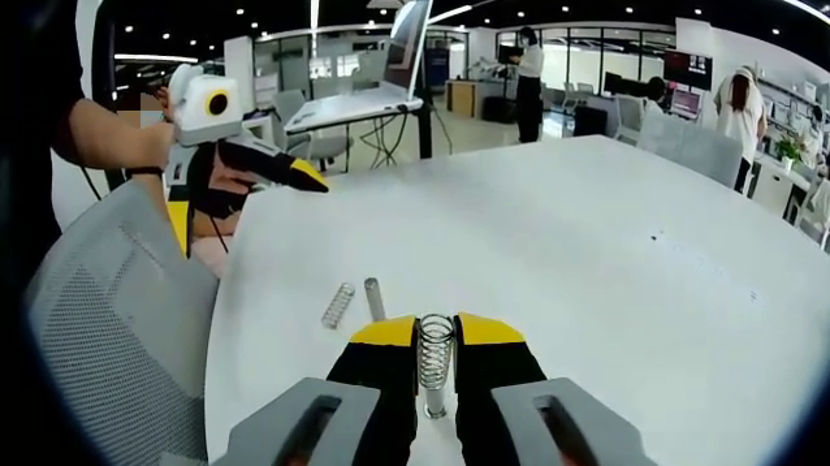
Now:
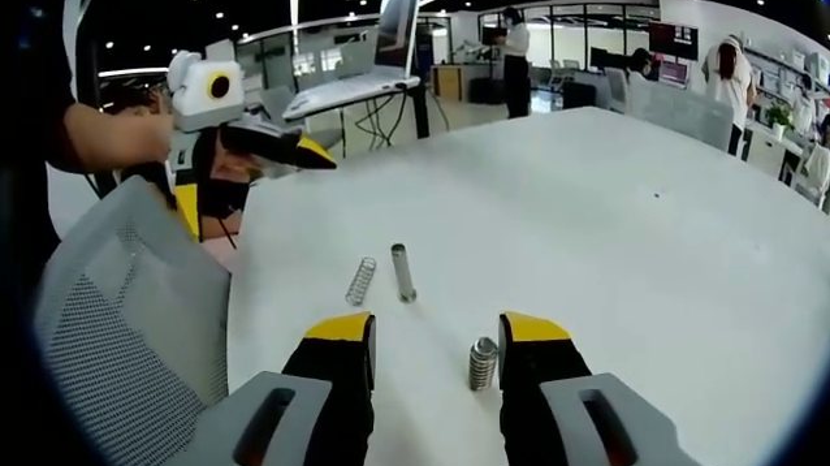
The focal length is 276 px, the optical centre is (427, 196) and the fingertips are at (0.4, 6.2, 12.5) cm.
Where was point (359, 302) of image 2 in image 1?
[333, 325]
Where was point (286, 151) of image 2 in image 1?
[281, 171]
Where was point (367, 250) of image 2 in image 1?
[347, 276]
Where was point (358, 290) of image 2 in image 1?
[334, 314]
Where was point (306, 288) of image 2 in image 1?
[288, 304]
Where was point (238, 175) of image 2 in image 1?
[236, 186]
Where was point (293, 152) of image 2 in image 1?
[287, 173]
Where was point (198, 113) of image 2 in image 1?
[196, 129]
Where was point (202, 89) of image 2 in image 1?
[200, 105]
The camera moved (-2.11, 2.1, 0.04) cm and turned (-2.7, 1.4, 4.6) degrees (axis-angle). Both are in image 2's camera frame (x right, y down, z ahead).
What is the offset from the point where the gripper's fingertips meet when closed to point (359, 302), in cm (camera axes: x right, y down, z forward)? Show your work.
Match in image 1: (333, 325)
Lens distortion: too large to triangulate
Depth by eye ≈ 23.5 cm
Right of the camera ≈ -6.3 cm
Down from the camera ≈ 9.8 cm
Offset = (right, down, depth) - fingertips = (-6.3, 9.8, 23.5) - (0.4, 6.2, 12.5) = (-6.7, 3.6, 11.0) cm
Between the fingers? no
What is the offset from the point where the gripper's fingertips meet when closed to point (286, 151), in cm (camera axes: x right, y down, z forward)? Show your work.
Match in image 1: (281, 171)
Lens distortion: too large to triangulate
Depth by eye ≈ 23.5 cm
Right of the camera ≈ -13.3 cm
Down from the camera ≈ -4.2 cm
Offset = (right, down, depth) - fingertips = (-13.3, -4.2, 23.5) - (0.4, 6.2, 12.5) = (-13.7, -10.4, 11.0) cm
Between the fingers? no
